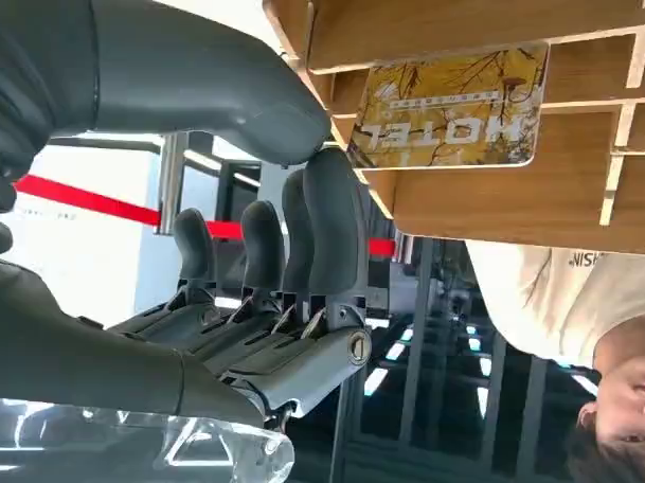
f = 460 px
[request] Do you know how wide the card at pixel 450,106 is?
[reply] 53mm
